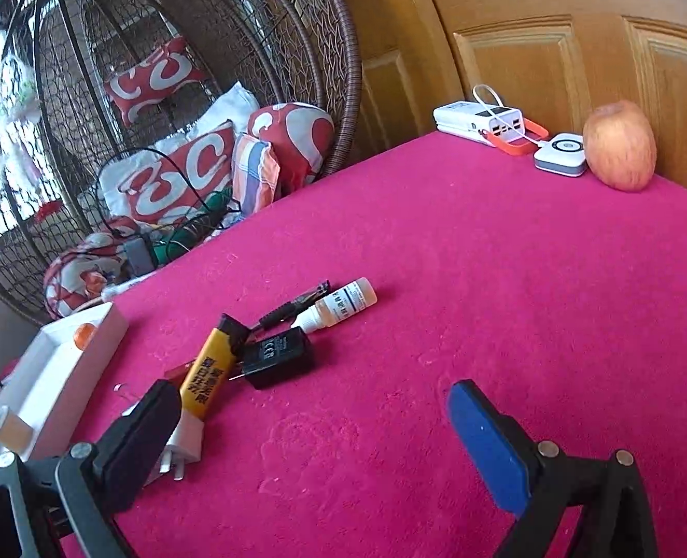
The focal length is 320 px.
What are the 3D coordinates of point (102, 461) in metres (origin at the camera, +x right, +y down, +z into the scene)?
(-0.060, 0.047, 0.054)

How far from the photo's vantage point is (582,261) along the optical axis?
178mm

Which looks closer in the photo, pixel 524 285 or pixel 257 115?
pixel 524 285

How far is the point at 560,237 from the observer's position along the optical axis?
0.666 feet

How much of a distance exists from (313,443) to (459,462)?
0.256 ft

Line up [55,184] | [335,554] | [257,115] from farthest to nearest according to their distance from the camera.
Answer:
[55,184] > [257,115] > [335,554]

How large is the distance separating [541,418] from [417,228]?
0.20 meters

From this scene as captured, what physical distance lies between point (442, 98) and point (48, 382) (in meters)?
0.81

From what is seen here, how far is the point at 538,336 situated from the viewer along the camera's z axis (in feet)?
0.51

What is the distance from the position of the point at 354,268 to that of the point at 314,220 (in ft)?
0.41

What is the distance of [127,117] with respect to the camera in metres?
0.76

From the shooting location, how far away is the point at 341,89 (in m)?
0.52

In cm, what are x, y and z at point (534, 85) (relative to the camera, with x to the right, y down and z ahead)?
(26.8, -26.4, 32.0)

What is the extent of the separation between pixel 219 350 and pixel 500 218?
24.4 cm

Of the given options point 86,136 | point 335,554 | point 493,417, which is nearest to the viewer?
point 493,417

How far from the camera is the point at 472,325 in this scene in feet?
0.59

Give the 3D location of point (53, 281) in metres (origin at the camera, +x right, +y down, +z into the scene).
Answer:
(-0.575, 0.001, 0.442)

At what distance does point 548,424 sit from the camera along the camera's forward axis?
0.383 ft

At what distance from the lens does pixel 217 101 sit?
2.715 feet

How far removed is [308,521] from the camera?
0.395 feet

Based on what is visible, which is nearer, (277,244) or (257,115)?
(277,244)

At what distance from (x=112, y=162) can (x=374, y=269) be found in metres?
1.03

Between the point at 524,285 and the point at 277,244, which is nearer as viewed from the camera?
the point at 524,285
